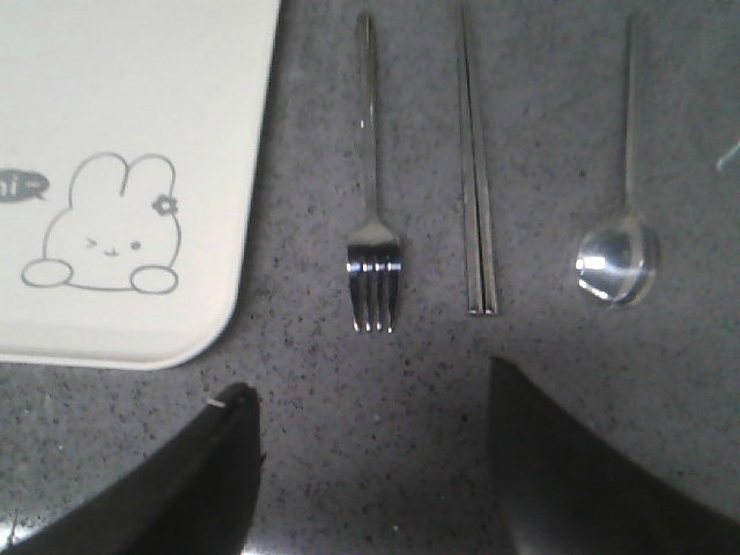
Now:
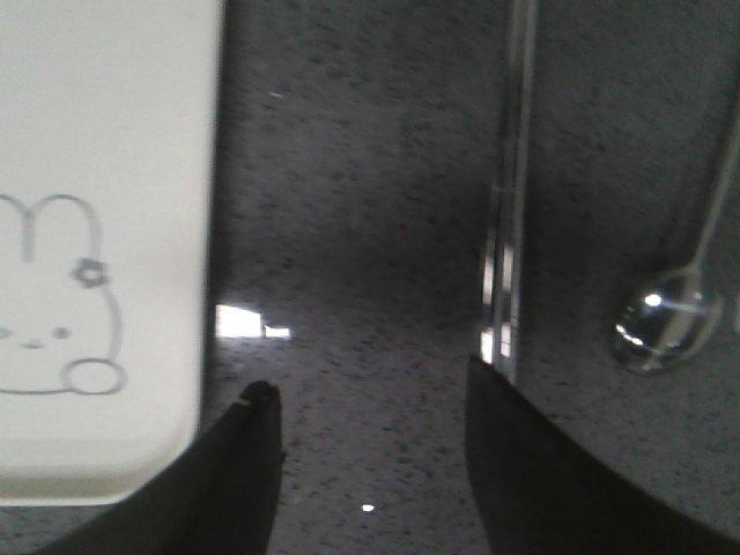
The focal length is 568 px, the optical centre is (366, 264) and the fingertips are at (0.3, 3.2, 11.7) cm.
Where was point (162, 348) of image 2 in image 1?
[210, 261]
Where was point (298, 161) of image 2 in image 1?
[321, 144]
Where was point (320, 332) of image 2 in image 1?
[335, 259]
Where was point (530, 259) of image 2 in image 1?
[498, 214]
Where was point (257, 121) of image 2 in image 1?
[292, 120]
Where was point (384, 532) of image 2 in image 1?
[391, 444]
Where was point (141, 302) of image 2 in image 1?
[199, 227]
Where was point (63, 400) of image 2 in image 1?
[127, 296]
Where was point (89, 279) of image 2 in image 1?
[163, 209]
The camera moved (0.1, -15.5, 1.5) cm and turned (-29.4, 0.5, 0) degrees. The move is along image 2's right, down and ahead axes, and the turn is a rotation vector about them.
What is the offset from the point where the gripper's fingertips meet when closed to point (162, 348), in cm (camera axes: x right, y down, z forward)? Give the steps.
Same point in image 1: (210, 261)
Lens distortion: small
With the camera's turn undone = (210, 261) rotated by (29.4, -0.5, 0) degrees = (180, -60)
Parallax in y = -60 - 348 = -408 px
Pixels from centre = -60 - 264 = -324 px
Depth = (focal length * move down - pixels from centre * move ahead) / parallax = (568 * (-15.5) - (-324) * 1.5) / (-408) = (-8804 - (-486)) / (-408) = -8318 / (-408) = 20.4 cm
Right of the camera = (x - centre x) * depth / focal length = (162 - 366) * 20.4 / 568 = -7.3 cm
Down from the camera = (y - centre y) * depth / focal length = (348 - 264) * 20.4 / 568 = 3.0 cm
Offset = (right, down, depth) - fingertips = (-7.3, 3.0, 20.4) - (0.3, 3.2, 11.7) = (-7.6, -0.2, 8.7) cm
Between the fingers? no
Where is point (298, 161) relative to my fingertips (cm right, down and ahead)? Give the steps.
Same point in image 1: (321, 144)
Lens distortion: small
With the camera's turn undone = (321, 144) rotated by (29.4, -0.5, 0) degrees = (301, -236)
Parallax in y = -236 - 161 = -397 px
Pixels from centre = -236 - 264 = -500 px
Depth = (focal length * move down - pixels from centre * move ahead) / parallax = (568 * (-15.5) - (-500) * 1.5) / (-397) = (-8804 - (-750)) / (-397) = -8054 / (-397) = 20.3 cm
Right of the camera = (x - centre x) * depth / focal length = (298 - 366) * 20.3 / 568 = -2.4 cm
Down from the camera = (y - centre y) * depth / focal length = (161 - 264) * 20.3 / 568 = -3.7 cm
Offset = (right, down, depth) - fingertips = (-2.4, -3.7, 20.3) - (0.3, 3.2, 11.7) = (-2.7, -6.9, 8.6) cm
Between the fingers? no
